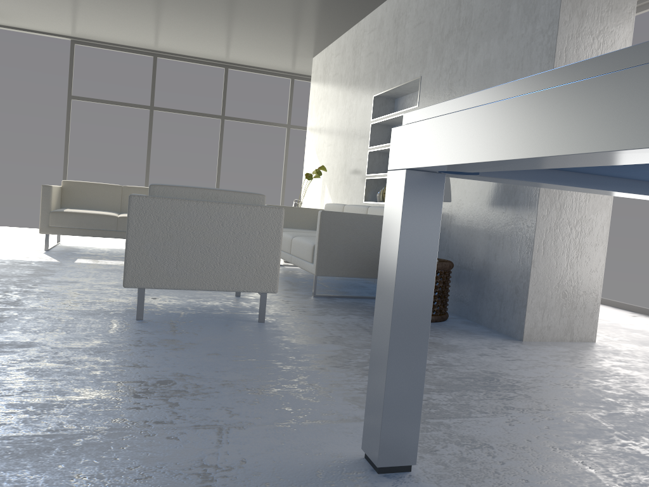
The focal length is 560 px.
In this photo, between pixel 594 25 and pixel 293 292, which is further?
pixel 293 292

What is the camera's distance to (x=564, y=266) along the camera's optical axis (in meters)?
3.01

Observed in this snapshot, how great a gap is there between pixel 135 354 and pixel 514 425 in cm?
136

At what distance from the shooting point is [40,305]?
9.24 ft

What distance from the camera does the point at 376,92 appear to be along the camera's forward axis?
5123mm

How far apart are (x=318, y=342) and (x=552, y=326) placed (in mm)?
1345

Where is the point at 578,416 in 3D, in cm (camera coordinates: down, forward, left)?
(57, 186, -84)

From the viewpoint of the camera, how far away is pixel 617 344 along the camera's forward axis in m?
3.13

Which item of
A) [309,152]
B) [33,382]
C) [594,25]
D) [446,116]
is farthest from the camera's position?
[309,152]

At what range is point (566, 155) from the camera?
789mm

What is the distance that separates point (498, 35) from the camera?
132 inches

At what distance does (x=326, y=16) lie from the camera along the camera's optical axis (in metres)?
5.58

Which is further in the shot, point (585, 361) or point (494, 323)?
point (494, 323)

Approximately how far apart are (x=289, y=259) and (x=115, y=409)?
9.43 ft

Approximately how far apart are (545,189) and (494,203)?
1.31 ft

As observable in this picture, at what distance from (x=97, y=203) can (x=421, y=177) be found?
16.8 feet

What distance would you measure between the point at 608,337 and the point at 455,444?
2189 millimetres

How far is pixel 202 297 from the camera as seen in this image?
345 centimetres

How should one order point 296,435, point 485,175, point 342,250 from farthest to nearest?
point 342,250, point 296,435, point 485,175

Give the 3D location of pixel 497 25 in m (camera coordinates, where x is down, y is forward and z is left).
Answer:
(-1.31, 3.37, -1.04)

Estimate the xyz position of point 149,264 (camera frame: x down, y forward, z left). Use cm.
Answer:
(10, 266, 83)

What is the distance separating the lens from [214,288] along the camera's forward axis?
9.06ft

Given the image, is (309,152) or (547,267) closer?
(547,267)
